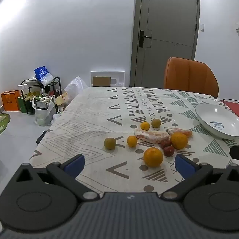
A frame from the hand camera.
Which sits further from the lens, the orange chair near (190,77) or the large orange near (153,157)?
The orange chair.

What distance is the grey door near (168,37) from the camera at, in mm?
1473 mm.

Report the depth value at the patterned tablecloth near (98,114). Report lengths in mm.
405 mm.

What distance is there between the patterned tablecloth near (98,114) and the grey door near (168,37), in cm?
163 cm.

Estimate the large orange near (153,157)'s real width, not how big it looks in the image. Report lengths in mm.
38 mm.

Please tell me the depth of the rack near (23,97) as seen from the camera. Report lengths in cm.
155 cm.

